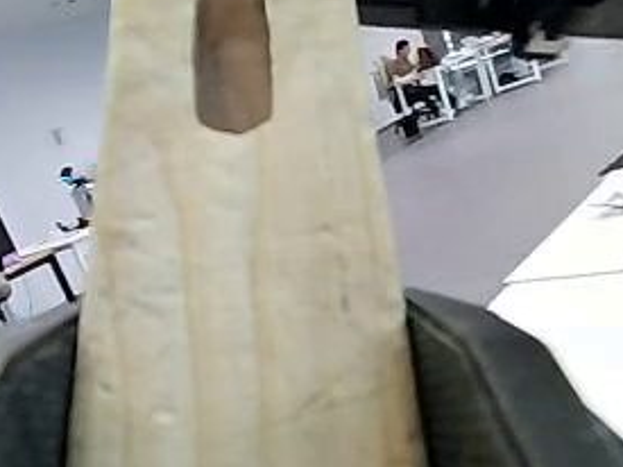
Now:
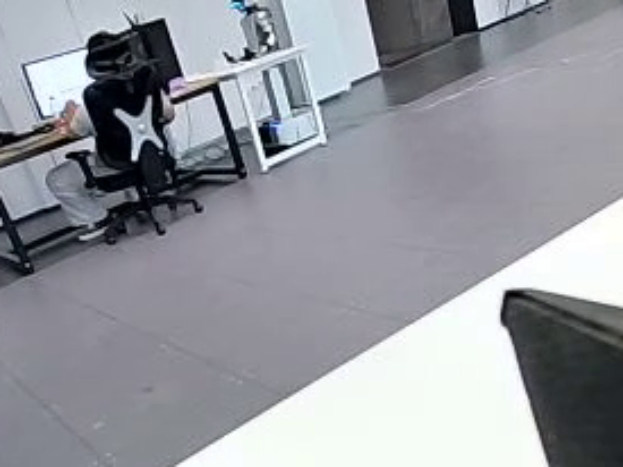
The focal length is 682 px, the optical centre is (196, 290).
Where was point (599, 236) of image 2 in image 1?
hidden
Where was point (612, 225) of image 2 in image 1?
hidden
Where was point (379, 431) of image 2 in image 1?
out of view
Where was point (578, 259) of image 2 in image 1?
hidden
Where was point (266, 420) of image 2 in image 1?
out of view
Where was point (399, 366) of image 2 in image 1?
out of view
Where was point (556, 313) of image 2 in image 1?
on the gripper
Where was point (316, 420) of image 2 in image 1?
out of view
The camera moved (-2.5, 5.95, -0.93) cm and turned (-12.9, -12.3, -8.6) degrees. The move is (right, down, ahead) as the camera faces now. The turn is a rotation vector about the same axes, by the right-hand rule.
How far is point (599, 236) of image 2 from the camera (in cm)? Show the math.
Match in image 1: hidden, so can't triangulate
Estimated depth ≈ 59.4 cm
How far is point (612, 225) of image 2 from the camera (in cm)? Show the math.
Match in image 1: hidden, so can't triangulate
Estimated depth ≈ 61.0 cm
